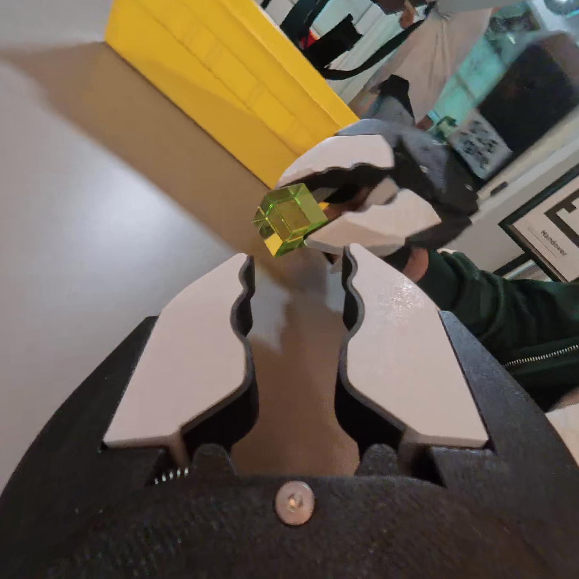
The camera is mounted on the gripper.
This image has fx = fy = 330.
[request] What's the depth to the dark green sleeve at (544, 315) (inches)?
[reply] Approximately 14.5in.
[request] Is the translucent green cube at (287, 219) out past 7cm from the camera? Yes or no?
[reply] yes
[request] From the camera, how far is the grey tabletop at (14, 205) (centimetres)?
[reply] I'd say 15.6cm.
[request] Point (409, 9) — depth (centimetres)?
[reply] I'd estimate 136.8cm.
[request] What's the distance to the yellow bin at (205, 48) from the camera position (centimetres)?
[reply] Somewhere near 28.7cm.
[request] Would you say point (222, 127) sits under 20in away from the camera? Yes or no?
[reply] yes
